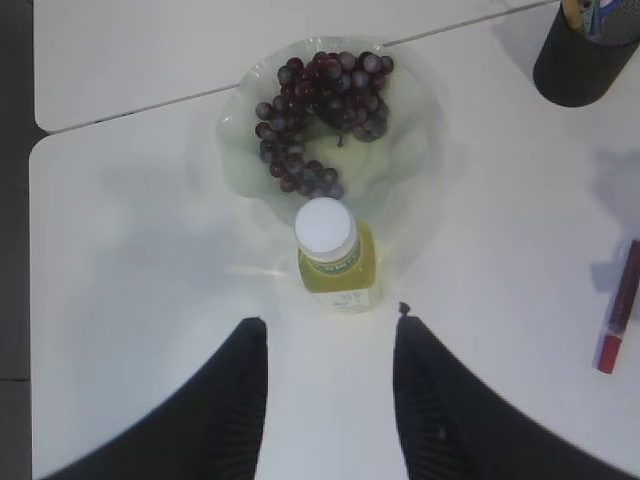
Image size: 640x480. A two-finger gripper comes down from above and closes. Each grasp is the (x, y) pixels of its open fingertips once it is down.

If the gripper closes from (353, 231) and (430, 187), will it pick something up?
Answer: No

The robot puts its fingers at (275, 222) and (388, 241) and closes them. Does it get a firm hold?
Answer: Yes

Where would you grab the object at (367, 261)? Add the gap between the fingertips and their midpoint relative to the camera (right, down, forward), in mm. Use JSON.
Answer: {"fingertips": [[291, 261], [371, 222]], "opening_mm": 62, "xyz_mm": [7, 13, 341]}

